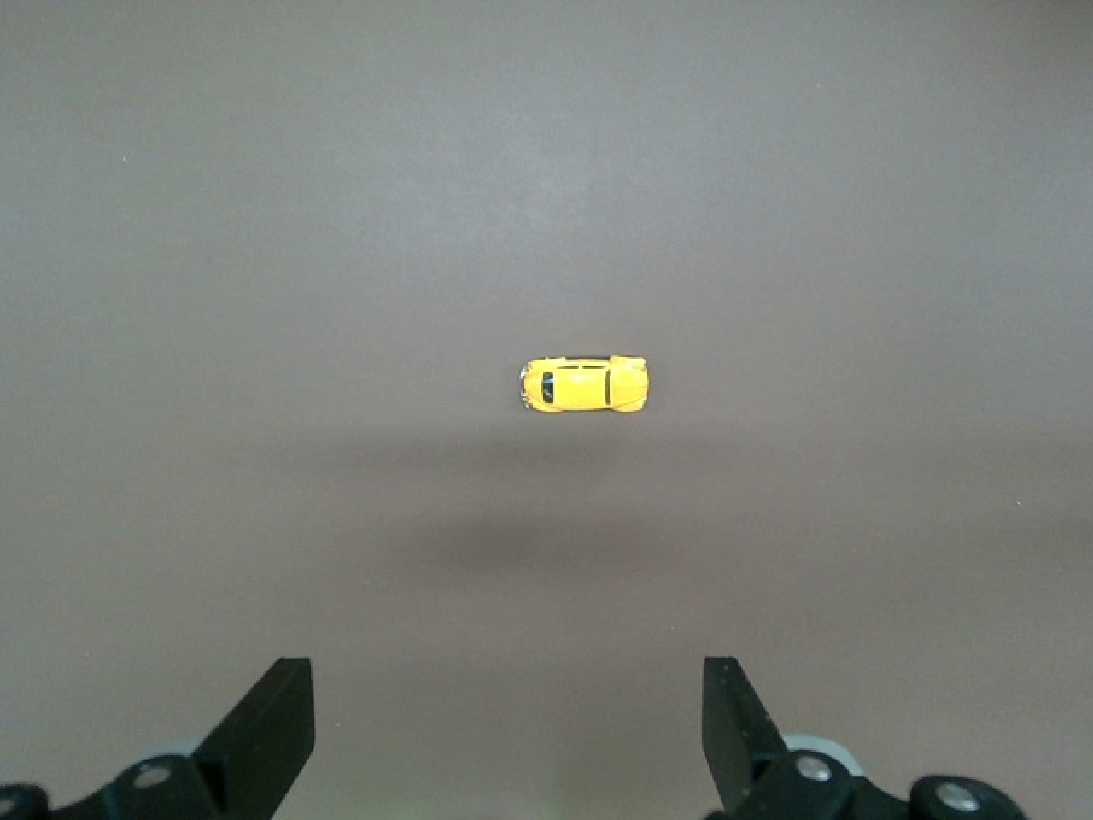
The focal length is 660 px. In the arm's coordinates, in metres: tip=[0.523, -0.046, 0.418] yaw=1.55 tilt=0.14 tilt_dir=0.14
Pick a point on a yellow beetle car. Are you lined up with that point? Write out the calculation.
Yellow beetle car: pixel (564, 383)
Where the gripper would land: (528, 384)
Offset right in the picture: about 0.030 m
Offset up in the picture: about 0.002 m
Picture right, in the arm's axes = (cos(yaw), sin(yaw)) = (cos(1.55), sin(1.55)) = (0.021, 1.000)
Picture up, in the arm's axes = (-sin(yaw), cos(yaw)) = (-1.000, 0.021)
Move = offset right * picture right + offset up * picture up = 0.030 * (0.021, 1.000) + 0.002 * (-1.000, 0.021) = (-0.001, 0.030) m
Target = tip + move = (0.523, -0.046) + (-0.001, 0.030) = (0.522, -0.016) m
Length of the move = sqrt((-0.001)^2 + 0.030^2) = 0.030 m
Lined up (within 0.02 m)? 0.030 >= 0.02, so no
